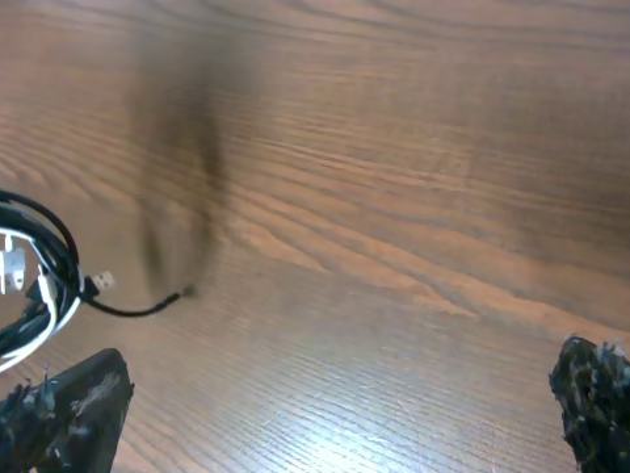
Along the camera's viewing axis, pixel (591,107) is 265mm out.
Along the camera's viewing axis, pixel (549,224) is 257mm out.
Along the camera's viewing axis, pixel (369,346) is 282mm out.
